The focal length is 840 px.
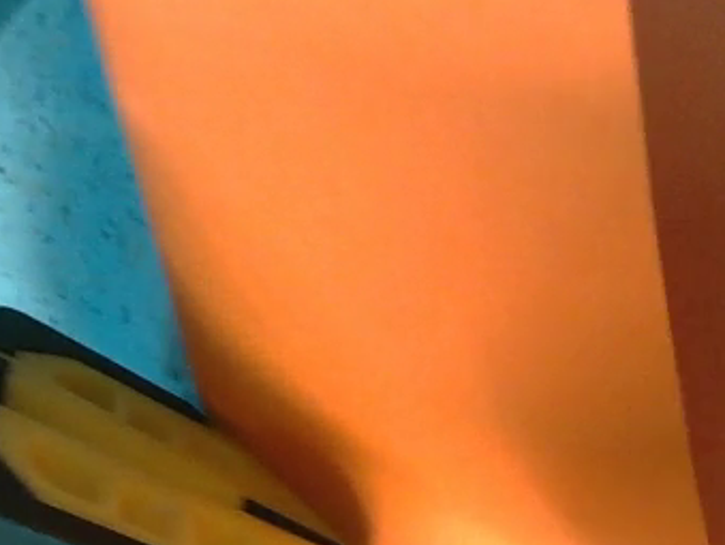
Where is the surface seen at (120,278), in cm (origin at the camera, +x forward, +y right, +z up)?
(17.0, -4.7, -0.2)

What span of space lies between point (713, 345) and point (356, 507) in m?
0.064

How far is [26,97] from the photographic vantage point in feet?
0.597

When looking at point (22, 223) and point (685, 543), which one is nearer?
point (685, 543)

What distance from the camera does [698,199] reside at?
0.327 feet

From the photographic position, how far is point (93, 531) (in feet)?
0.329

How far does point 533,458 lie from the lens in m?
0.111

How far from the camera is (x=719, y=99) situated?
9.7 cm

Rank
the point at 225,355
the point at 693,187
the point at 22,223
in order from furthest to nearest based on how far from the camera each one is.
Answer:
the point at 22,223 > the point at 225,355 > the point at 693,187

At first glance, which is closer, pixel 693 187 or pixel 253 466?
pixel 693 187

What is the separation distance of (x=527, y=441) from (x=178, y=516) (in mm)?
48

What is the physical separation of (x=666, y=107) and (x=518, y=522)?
0.061 metres

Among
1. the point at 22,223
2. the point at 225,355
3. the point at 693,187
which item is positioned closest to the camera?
the point at 693,187

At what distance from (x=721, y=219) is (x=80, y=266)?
128 millimetres

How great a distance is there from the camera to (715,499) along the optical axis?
4.00 inches

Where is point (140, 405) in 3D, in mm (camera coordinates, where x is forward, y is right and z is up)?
(142, -36, -22)

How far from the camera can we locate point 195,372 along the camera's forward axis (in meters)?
0.149

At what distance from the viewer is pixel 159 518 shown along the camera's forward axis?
0.112m

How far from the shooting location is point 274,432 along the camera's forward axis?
0.140 metres

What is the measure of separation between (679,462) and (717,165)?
37 millimetres

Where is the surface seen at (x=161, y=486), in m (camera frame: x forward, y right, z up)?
(0.119, -0.028, -0.030)
